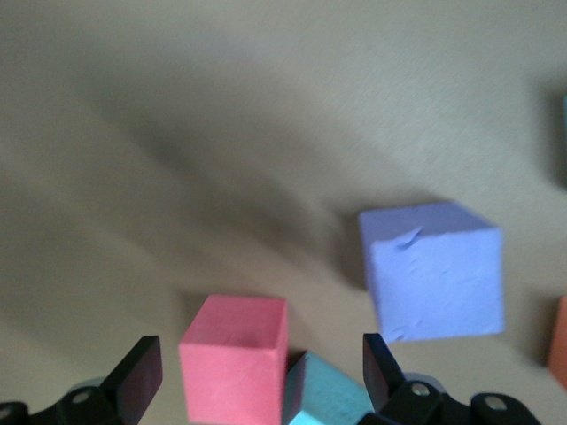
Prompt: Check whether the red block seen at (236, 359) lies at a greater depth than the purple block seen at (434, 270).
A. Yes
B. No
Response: A

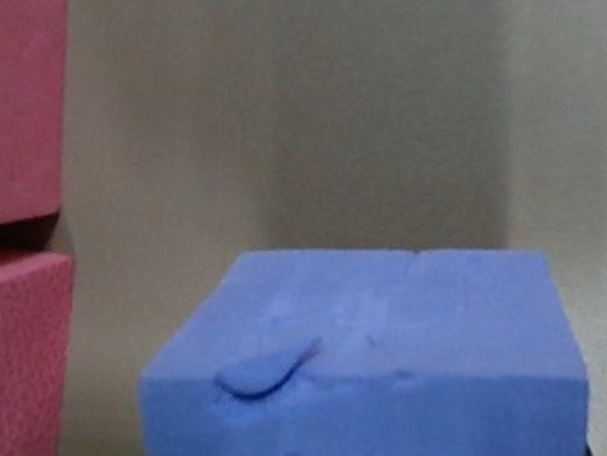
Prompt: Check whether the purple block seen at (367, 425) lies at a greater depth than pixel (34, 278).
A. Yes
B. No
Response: B

